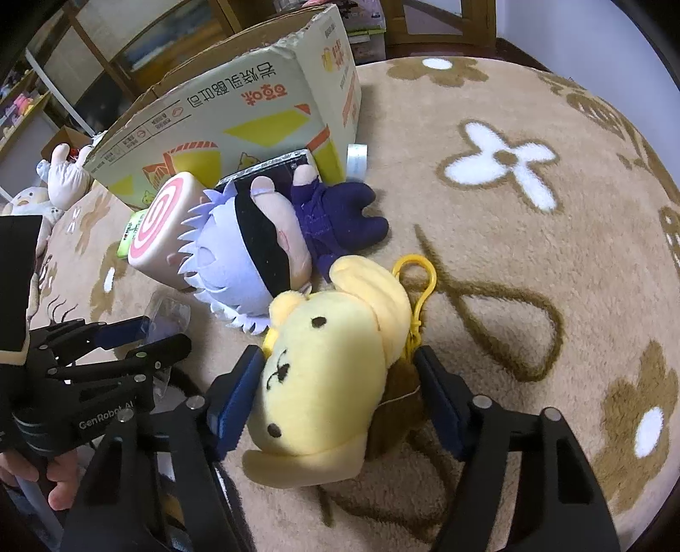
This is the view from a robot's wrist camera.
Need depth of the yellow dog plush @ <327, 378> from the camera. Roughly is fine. Approximately 0.09 metres.
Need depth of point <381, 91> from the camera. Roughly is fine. Approximately 0.21 metres.
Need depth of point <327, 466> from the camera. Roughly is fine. Approximately 0.08 metres.
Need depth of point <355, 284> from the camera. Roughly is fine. Approximately 0.11 metres.
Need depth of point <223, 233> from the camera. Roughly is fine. Approximately 0.12 metres.
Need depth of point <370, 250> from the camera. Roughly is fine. Approximately 0.15 metres.
